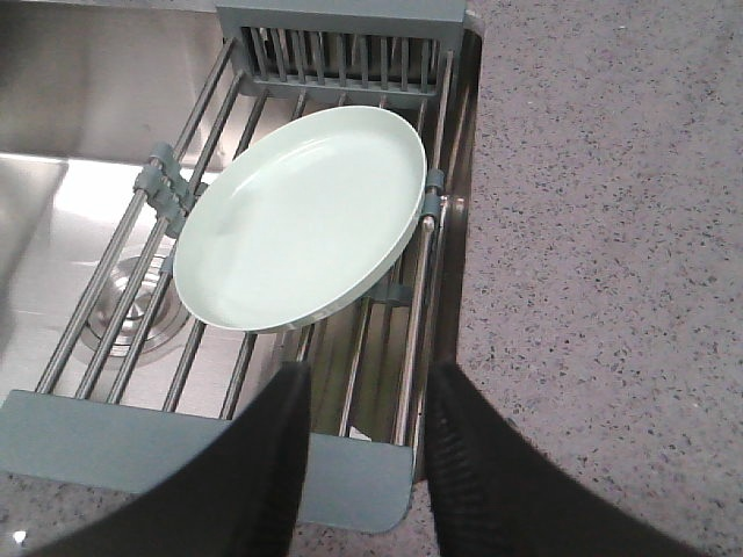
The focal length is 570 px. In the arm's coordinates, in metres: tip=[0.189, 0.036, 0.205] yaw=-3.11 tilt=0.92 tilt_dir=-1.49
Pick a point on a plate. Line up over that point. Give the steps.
Plate: at (302, 221)
Spot straight below the gripper: (381, 499)
Gap right in the image ≈ -0.053 m
Gap up in the image ≈ 0.183 m
Image right, in the arm's axes = (cos(yaw), sin(yaw)) = (cos(-3.11), sin(-3.11)) = (-1.000, -0.032)
Image up, in the arm's axes = (-sin(yaw), cos(yaw)) = (0.032, -1.000)
Move = gap right × image right + gap up × image up = -0.053 × (-1.000, -0.032) + 0.183 × (0.032, -1.000) = (0.059, -0.181) m
Goal = tip + move = (0.189, 0.036) + (0.059, -0.181) = (0.248, -0.145) m
Length of the move = √(0.059² + (-0.181)²) = 0.190 m
Lined up before moving (within 0.02 m)? 0.190 ≥ 0.02, so no
